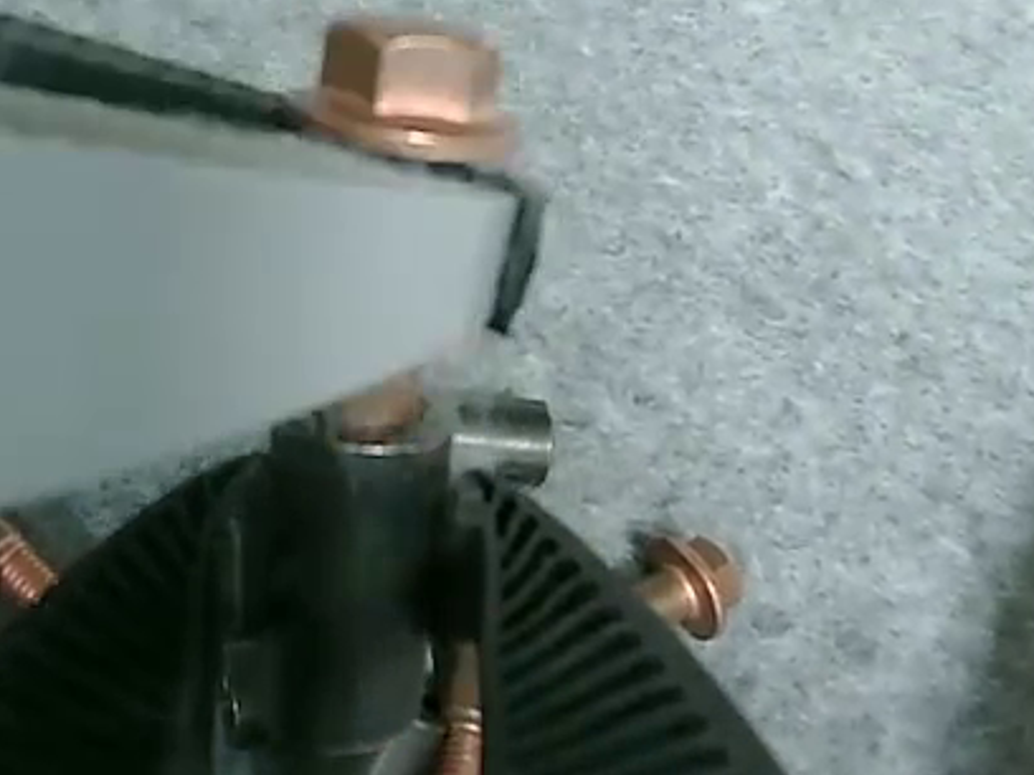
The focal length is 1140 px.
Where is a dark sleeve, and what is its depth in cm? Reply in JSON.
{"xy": [340, 591], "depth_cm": 11.8}
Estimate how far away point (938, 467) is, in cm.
25.6
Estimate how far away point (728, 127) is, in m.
0.32
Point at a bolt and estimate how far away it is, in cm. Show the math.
Pixel: (409, 89)
Edges: (321, 79), (497, 101)
Apparent span = √((497 - 321)² + (101 - 79)²) = 177 px
Real span ≈ 1.5 cm
Depth = focal length · real span / apparent span = 1140 · 1.5 / 177 = 9.7 cm
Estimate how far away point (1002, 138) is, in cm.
34.2
